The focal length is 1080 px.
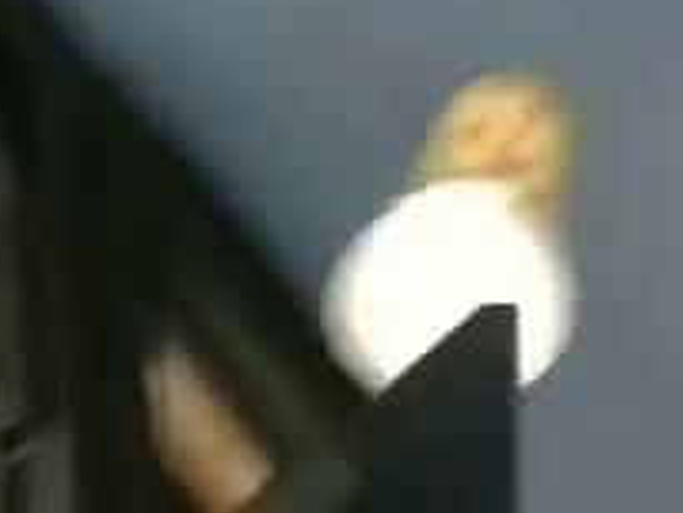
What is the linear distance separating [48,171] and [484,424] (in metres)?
0.173

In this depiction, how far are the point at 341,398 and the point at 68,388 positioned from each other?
0.068 metres

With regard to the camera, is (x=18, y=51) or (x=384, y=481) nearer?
(x=384, y=481)

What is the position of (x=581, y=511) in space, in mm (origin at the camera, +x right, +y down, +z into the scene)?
(63, 67, 281)

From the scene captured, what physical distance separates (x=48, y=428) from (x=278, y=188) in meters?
0.069

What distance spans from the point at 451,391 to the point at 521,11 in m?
0.144

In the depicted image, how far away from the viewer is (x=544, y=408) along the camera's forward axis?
0.267 meters

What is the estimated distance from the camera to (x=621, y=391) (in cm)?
25.7

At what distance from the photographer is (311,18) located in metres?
0.226

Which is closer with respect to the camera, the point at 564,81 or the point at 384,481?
the point at 384,481

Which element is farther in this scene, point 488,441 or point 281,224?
point 281,224

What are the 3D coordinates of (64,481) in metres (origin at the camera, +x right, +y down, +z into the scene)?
(-0.050, 0.041, 0.218)

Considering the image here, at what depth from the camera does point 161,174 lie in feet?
0.821

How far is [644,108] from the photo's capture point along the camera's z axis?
0.216m

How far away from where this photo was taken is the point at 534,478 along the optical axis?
27.9cm

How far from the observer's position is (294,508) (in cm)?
6.7

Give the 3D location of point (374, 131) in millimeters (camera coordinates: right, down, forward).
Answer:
(8, -27, 237)

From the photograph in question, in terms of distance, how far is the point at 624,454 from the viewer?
268 millimetres

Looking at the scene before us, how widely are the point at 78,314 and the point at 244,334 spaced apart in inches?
1.76

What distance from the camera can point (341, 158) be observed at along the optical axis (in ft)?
0.795
